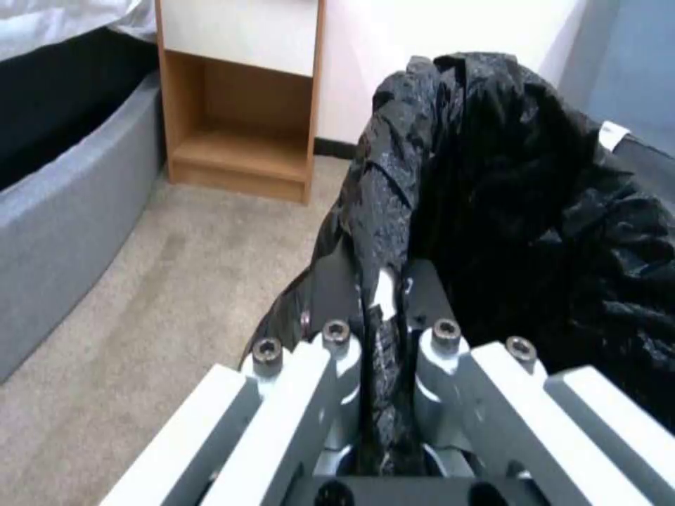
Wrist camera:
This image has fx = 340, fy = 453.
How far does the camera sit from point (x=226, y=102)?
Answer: 1.191 m from the camera.
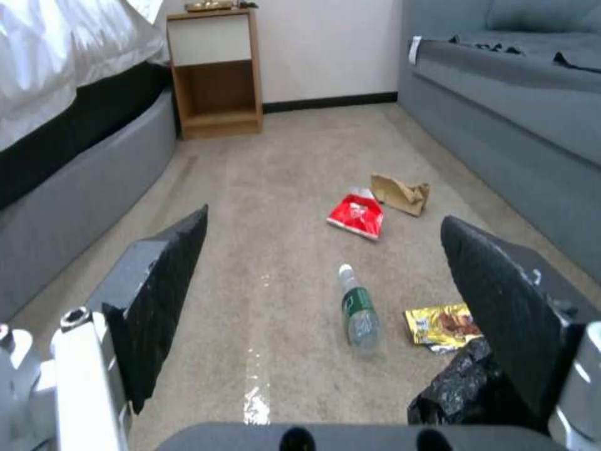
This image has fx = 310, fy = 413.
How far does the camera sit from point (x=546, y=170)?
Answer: 0.758 m from the camera.
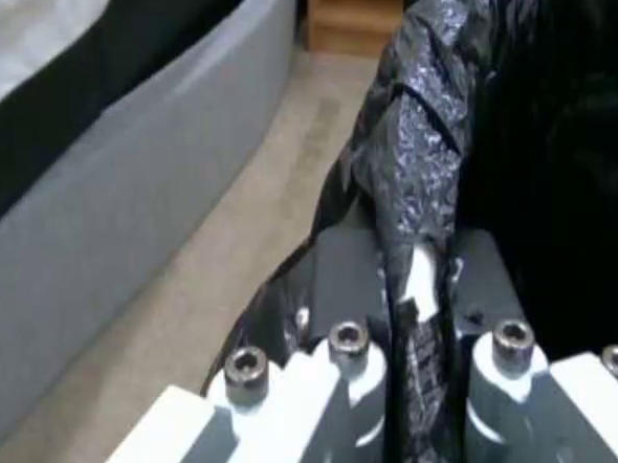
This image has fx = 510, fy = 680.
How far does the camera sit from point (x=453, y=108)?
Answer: 0.126 m from the camera.
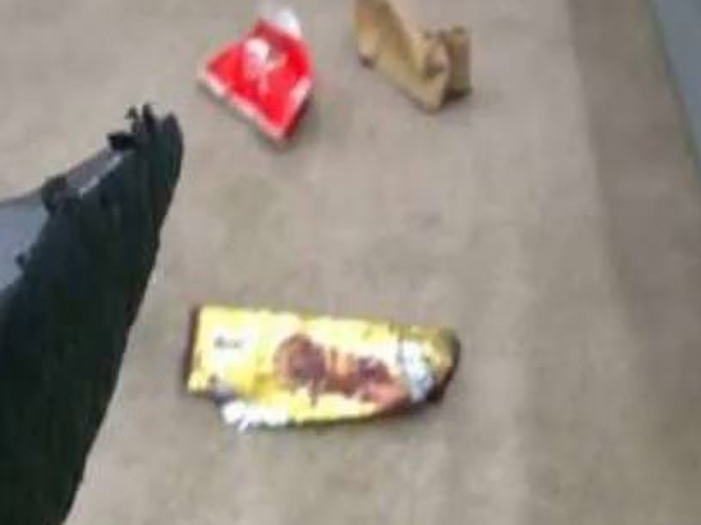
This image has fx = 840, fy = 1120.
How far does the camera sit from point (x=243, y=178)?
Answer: 0.845 m from the camera.
